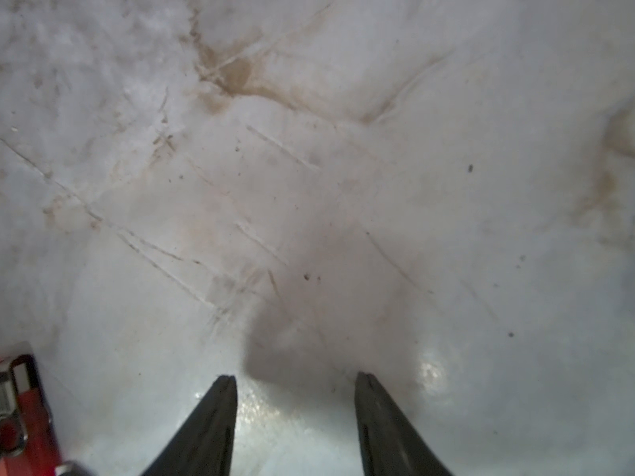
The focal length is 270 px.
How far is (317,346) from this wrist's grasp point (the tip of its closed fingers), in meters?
0.015

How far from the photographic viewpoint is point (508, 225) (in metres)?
0.091

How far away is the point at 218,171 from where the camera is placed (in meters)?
0.100

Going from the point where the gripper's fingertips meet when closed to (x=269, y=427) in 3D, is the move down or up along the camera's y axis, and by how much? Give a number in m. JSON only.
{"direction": "down", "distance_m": 0.019}

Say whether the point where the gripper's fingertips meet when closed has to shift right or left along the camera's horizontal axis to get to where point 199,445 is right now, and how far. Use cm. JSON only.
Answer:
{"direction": "left", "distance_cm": 2.1}

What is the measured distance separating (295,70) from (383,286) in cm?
7.8

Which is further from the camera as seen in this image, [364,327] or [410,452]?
[364,327]

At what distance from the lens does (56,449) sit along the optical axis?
0.113m

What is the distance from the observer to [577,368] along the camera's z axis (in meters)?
0.092

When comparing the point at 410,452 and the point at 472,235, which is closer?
the point at 410,452

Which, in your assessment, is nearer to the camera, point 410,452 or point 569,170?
point 410,452

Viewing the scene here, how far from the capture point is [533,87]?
0.088 metres

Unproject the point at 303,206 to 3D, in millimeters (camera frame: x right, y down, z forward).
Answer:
(-6, -11, 97)

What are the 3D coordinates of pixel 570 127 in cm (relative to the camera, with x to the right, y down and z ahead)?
(7.7, -3.2, 8.8)

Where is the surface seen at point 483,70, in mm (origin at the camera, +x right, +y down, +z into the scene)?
(52, -50, 89)

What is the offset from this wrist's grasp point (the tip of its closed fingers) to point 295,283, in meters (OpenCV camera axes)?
(-0.002, -0.035, 0.004)

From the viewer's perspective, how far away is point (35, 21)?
10.4 cm

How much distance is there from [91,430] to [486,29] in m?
0.211

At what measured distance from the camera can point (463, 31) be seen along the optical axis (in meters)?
0.089

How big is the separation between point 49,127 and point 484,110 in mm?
170

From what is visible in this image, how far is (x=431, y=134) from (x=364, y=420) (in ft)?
0.293

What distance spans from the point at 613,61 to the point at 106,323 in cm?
19.7

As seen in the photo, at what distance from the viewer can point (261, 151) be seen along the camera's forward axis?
98mm

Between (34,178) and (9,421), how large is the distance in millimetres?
98

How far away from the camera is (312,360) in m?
0.100
